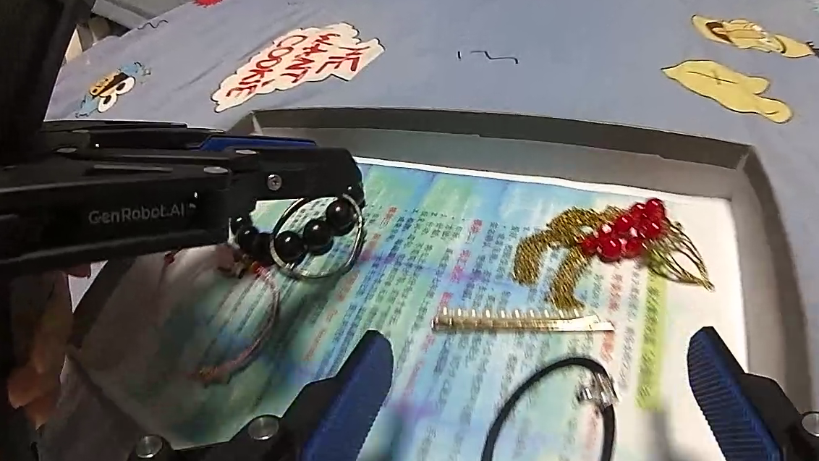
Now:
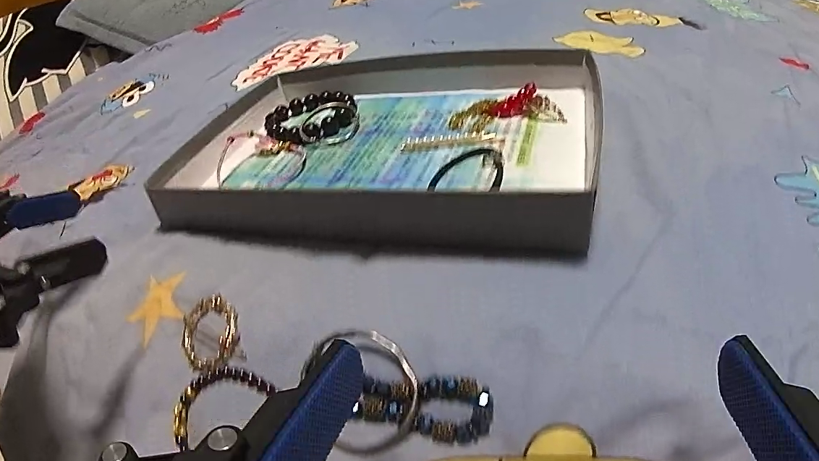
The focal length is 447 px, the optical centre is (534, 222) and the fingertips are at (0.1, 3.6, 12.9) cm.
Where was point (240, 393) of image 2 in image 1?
out of view
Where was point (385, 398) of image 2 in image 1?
out of view
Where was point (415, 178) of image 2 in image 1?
[458, 414]
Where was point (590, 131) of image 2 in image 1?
[763, 330]
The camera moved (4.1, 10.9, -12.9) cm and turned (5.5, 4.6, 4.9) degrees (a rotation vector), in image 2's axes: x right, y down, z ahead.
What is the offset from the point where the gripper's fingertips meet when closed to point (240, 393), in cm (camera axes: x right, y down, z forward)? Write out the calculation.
Match in image 1: out of view, so can't triangulate
Depth ≈ 15.5 cm
Right of the camera ≈ -13.0 cm
Down from the camera ≈ 7.6 cm
Offset = (right, down, depth) - fingertips = (-13.0, 7.6, 15.5) - (0.1, 3.6, 12.9) = (-13.1, 4.0, 2.6) cm
Would closing now pinch that exact spot? no
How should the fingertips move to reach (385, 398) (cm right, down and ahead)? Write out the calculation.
Match in image 1: out of view, so can't triangulate
Depth ≈ 15.4 cm
Right of the camera ≈ -5.7 cm
Down from the camera ≈ 6.7 cm
Offset = (right, down, depth) - fingertips = (-5.7, 6.7, 15.4) - (0.1, 3.6, 12.9) = (-5.8, 3.1, 2.5) cm
Would closing now pinch that exact spot? no
